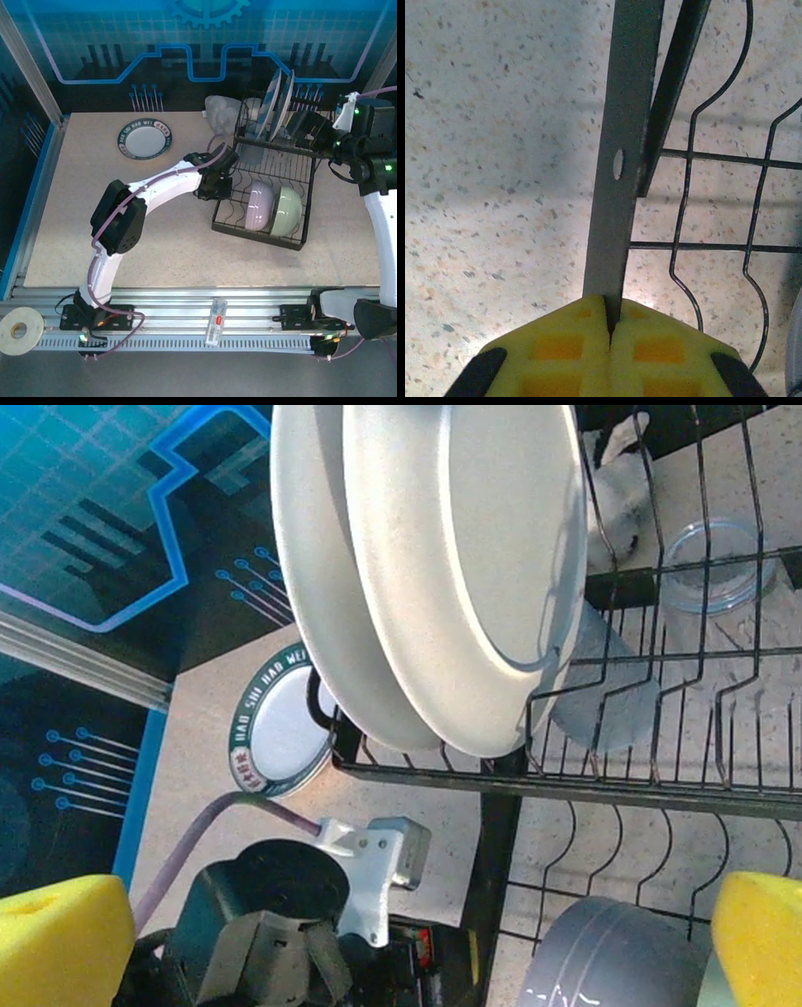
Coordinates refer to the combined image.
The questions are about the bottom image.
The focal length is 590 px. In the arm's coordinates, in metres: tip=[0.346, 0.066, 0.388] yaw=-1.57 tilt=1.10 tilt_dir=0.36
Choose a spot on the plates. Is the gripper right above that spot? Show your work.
Plates: at (440, 531)
Spot straight below the gripper: (770, 990)
Offset right in the image ≈ -0.018 m
Offset up in the image ≈ 0.124 m
Image right, in the arm's axes = (cos(yaw), sin(yaw)) = (cos(-1.57), sin(-1.57)) = (0.001, -1.000)
Image up, in the arm's axes = (-sin(yaw), cos(yaw)) = (1.000, 0.001)
Move = offset right · image right + offset up · image up = -0.018 · (0.001, -1.000) + 0.124 · (1.000, 0.001) = (0.124, 0.018) m
Goal = tip + move = (0.346, 0.066) + (0.124, 0.018) = (0.470, 0.084) m
Distance to move = √(0.124² + 0.018²) = 0.125 m
Lined up (within 0.02 m)? 0.125 ≥ 0.02, so no
